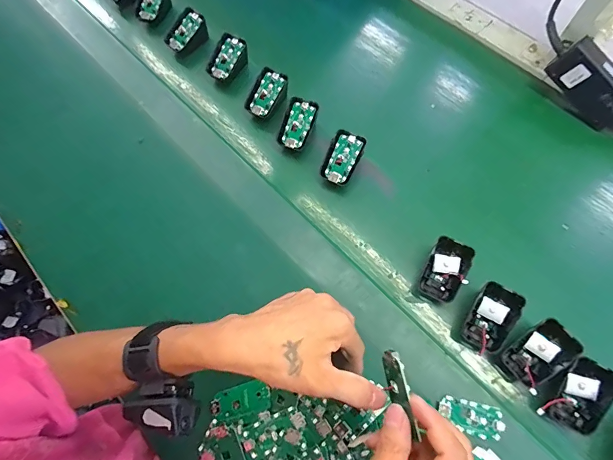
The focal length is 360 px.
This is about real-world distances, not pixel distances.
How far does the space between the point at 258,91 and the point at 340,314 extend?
35.7cm

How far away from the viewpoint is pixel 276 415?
1.207 ft

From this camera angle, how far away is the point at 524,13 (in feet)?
1.882

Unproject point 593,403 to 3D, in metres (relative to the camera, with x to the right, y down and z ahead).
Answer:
(0.288, 0.174, 0.358)

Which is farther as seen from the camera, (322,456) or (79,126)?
(79,126)

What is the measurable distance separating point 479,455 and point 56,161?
2.309ft

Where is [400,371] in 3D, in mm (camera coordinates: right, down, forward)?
(71, 107, 269)

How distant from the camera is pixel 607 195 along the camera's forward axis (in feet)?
1.532

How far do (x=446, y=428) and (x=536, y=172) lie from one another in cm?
40.2

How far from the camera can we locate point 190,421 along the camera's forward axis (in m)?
0.300

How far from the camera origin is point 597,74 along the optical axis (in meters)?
0.453

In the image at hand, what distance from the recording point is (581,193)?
475 millimetres

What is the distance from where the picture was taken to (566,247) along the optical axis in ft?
1.531

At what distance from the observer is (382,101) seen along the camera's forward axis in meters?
0.548

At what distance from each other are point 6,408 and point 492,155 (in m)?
0.596

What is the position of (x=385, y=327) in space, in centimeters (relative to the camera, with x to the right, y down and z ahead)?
(8.9, 11.0, 40.2)

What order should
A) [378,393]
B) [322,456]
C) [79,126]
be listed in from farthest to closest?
[79,126], [322,456], [378,393]

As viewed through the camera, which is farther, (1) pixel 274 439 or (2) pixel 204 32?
(2) pixel 204 32

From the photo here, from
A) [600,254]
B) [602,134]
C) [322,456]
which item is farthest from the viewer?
[602,134]

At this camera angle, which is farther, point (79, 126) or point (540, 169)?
point (79, 126)

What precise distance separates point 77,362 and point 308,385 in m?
0.212

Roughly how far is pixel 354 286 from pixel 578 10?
1.471 feet

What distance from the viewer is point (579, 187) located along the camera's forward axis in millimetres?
478
